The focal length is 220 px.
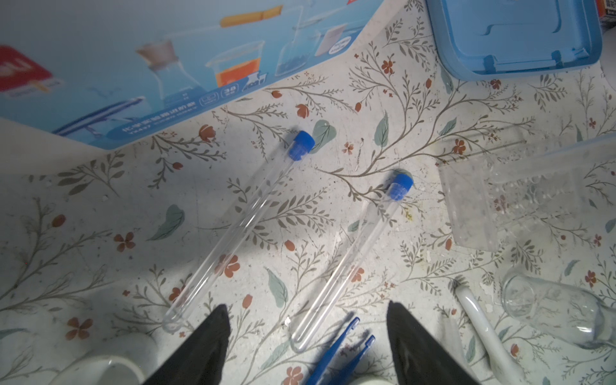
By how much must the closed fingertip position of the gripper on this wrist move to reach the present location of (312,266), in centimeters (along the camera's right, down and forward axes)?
(0.4, 0.5, 8.3)

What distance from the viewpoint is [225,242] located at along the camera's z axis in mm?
160

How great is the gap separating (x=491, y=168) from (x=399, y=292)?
0.161 metres

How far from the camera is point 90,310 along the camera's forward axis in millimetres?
138

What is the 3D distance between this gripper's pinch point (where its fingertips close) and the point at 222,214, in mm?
99

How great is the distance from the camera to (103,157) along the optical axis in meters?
0.145

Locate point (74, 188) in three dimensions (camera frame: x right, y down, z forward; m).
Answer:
(-0.152, -0.003, 0.140)

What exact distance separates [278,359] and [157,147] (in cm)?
17.2

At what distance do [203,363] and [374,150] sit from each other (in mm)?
181

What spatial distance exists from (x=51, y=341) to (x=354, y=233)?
21.2 centimetres

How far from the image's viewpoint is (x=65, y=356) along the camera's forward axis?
0.133 meters

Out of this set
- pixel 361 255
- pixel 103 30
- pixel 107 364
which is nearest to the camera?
pixel 103 30

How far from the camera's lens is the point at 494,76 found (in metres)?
0.222

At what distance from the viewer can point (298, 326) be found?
17.1 cm

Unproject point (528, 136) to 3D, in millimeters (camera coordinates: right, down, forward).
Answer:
(256, -61, 251)

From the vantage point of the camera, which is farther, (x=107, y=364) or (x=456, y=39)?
(x=456, y=39)

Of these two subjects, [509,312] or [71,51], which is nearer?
[71,51]

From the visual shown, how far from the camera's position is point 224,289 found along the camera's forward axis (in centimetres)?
15.9

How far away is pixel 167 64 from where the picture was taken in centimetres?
8.8

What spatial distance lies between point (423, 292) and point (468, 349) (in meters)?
0.075

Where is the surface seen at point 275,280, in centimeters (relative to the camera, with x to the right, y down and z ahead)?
(-2.6, 6.4, 16.9)

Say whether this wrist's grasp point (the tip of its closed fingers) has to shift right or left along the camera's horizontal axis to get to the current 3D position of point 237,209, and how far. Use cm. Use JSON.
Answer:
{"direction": "left", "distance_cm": 5.3}

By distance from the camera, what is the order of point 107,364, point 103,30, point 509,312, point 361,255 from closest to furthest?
point 103,30 → point 107,364 → point 361,255 → point 509,312

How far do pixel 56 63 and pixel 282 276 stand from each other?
0.154 metres

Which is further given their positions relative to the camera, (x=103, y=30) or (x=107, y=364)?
(x=107, y=364)

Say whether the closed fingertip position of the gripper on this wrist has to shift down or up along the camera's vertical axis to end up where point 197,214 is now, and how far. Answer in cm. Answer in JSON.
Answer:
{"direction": "up", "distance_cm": 3.6}

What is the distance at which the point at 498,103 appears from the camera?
9.48 inches
